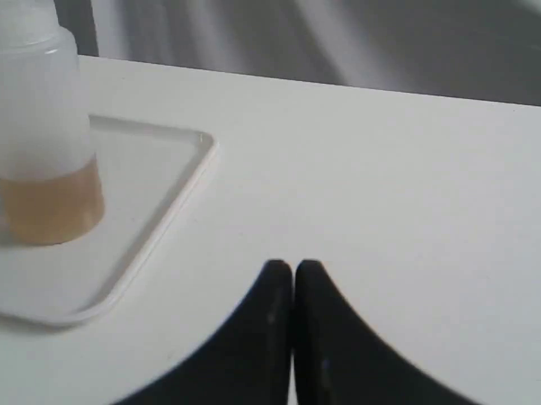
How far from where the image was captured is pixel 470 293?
1.230ft

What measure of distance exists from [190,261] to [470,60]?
0.712 metres

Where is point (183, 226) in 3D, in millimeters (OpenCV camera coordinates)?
(-70, 20, 413)

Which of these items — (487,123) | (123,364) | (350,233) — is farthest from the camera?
(487,123)

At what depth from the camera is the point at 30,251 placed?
14.73 inches

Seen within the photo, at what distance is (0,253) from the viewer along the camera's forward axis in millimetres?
369

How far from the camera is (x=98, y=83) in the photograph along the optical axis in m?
0.626

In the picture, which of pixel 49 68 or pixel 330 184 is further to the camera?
pixel 330 184

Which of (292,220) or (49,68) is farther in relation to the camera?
(292,220)

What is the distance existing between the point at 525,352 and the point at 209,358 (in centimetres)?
32.3

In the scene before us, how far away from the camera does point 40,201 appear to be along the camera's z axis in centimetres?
35.7

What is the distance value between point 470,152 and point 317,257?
262mm

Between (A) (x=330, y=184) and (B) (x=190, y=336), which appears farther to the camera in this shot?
(A) (x=330, y=184)

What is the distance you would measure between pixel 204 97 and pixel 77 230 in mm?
283

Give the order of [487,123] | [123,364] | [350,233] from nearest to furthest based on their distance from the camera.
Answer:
[123,364] < [350,233] < [487,123]

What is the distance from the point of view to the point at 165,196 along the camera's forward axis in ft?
1.465

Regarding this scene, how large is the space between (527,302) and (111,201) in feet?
1.114

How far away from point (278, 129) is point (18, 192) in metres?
0.290

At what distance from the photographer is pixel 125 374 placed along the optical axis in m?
0.297

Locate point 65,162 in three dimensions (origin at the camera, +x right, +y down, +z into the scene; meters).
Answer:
(-0.140, -0.027, 0.351)

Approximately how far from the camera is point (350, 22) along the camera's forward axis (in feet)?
2.857

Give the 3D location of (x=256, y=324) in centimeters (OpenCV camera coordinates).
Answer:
(-0.2, 2.1, 8.6)

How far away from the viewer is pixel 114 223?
410mm
